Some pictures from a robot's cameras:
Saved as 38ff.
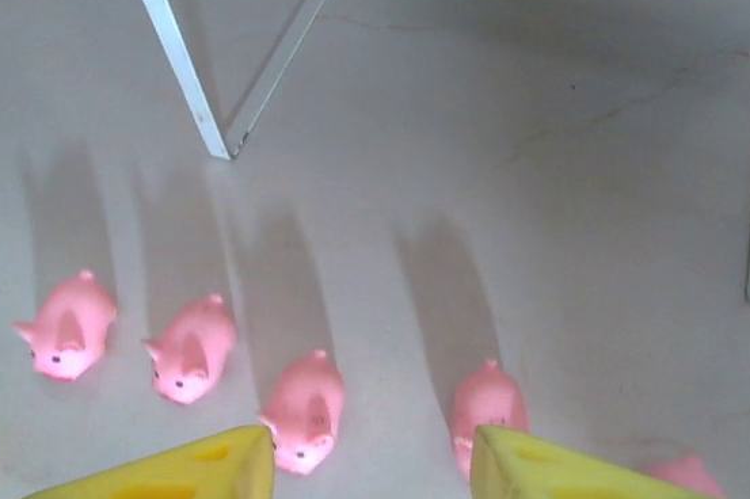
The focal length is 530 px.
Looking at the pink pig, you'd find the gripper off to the right in this shot.
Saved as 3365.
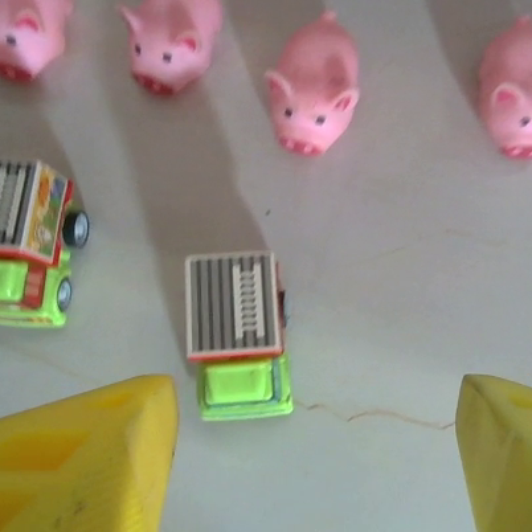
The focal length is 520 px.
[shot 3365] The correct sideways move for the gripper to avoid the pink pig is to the right.
